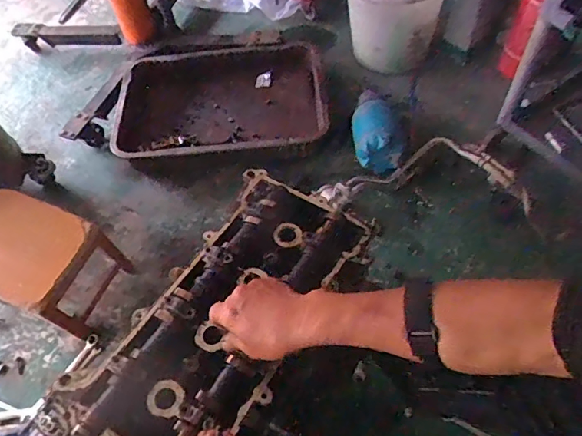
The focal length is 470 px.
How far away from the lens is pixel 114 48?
5.552ft

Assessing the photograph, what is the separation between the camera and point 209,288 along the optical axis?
0.602 meters

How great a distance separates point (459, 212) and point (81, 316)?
3.286ft

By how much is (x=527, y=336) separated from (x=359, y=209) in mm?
922

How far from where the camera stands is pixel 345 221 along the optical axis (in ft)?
2.192

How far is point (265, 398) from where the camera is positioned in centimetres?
53.1

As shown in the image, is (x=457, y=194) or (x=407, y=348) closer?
(x=407, y=348)

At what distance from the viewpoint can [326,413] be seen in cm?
95.4

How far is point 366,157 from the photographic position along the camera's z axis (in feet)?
4.258

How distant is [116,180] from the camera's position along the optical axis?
1.412m

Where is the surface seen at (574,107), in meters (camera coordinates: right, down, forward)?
(0.732, -0.286, 1.211)

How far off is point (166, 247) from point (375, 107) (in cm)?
70.5

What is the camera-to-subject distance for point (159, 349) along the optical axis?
0.547 m

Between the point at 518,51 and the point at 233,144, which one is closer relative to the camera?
the point at 233,144

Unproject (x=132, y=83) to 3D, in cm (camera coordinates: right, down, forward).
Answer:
(-53.9, -45.8, 159.5)

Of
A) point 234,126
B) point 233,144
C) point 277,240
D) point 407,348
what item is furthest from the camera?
point 234,126

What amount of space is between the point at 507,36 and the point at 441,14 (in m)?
0.236

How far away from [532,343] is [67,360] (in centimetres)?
109.4

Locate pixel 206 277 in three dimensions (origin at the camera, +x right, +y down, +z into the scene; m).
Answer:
(-0.110, 0.077, 0.607)

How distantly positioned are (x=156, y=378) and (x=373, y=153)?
3.020 ft

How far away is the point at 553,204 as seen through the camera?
3.768 ft

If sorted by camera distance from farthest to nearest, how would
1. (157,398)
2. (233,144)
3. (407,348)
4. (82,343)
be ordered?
1. (233,144)
2. (82,343)
3. (157,398)
4. (407,348)

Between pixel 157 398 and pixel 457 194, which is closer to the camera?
pixel 157 398
